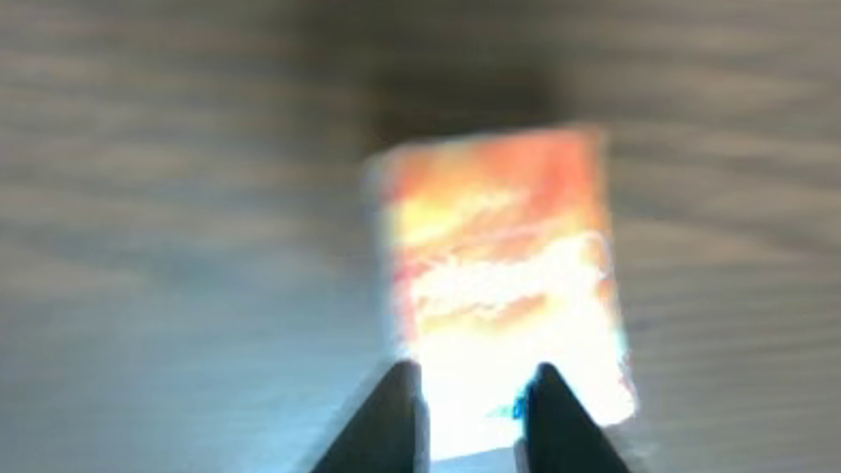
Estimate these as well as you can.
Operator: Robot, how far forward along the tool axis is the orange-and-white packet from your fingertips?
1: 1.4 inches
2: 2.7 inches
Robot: 2
